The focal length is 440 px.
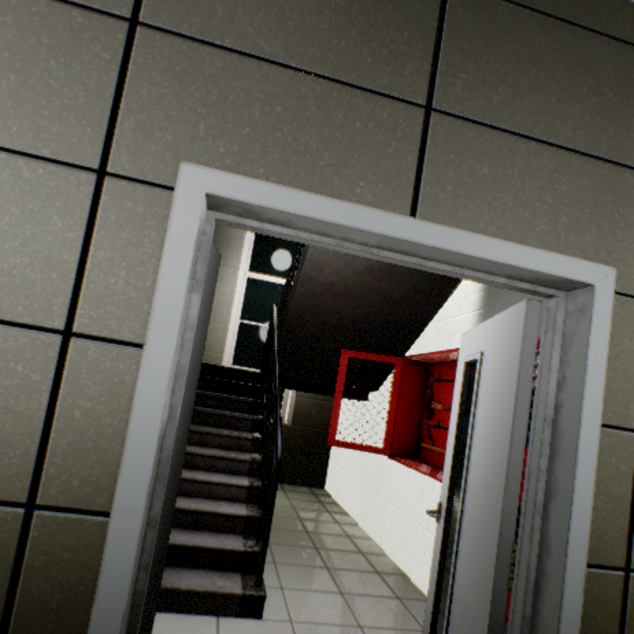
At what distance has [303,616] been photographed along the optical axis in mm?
2920

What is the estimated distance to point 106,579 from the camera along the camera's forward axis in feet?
3.74

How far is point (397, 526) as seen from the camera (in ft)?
14.6

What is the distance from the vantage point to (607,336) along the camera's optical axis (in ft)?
5.22

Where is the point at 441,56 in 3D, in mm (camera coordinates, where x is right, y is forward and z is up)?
(444, 1674, 922)

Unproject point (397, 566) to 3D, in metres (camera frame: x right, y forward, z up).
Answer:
(0.81, 4.23, -2.52)

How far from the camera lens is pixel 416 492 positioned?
4.20 meters

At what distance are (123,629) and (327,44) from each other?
195 cm

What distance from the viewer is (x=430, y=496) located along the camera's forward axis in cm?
394

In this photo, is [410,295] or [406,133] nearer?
[406,133]

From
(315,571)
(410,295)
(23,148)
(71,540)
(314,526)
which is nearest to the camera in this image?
(71,540)

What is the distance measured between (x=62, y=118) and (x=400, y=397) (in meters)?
3.73

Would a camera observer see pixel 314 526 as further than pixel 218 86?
Yes

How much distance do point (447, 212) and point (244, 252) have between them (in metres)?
6.41

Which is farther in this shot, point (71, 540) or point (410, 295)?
point (410, 295)

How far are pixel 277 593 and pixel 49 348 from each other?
9.43 ft

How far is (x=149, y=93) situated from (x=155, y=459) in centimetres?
113

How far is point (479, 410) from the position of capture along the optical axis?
2183mm

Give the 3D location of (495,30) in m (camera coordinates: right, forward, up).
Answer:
(0.65, 1.74, 1.05)

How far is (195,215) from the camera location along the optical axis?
1344mm

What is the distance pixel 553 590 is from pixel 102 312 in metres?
1.75

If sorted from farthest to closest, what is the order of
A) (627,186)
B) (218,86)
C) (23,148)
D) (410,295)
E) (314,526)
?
(314,526) > (410,295) > (627,186) > (218,86) > (23,148)

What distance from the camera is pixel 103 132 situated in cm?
138
